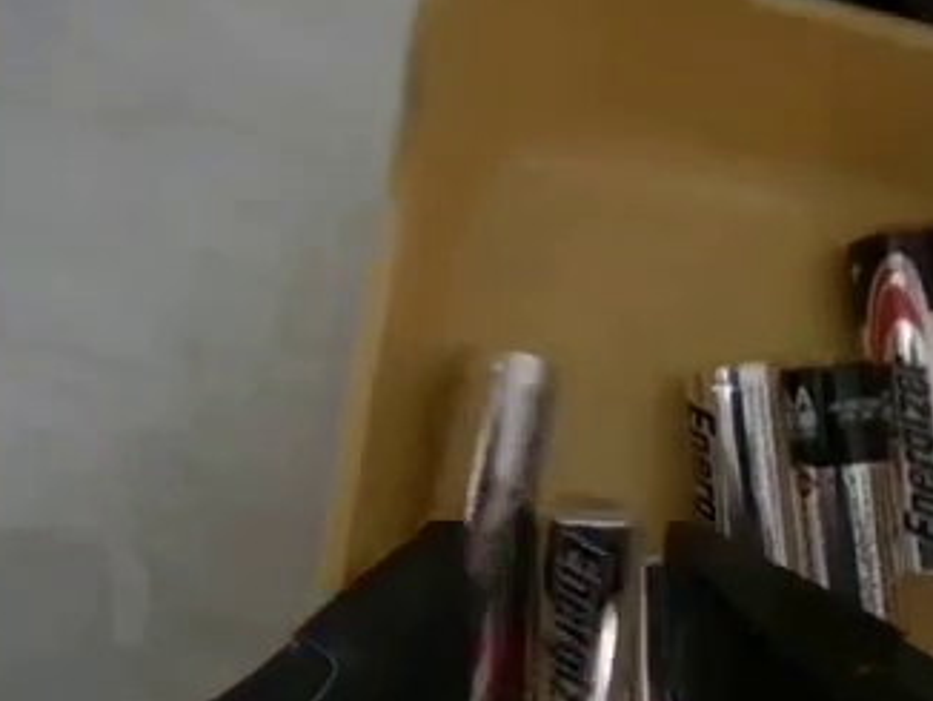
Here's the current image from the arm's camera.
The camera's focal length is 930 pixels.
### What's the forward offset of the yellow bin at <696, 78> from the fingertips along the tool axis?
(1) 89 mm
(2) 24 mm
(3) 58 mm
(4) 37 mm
2

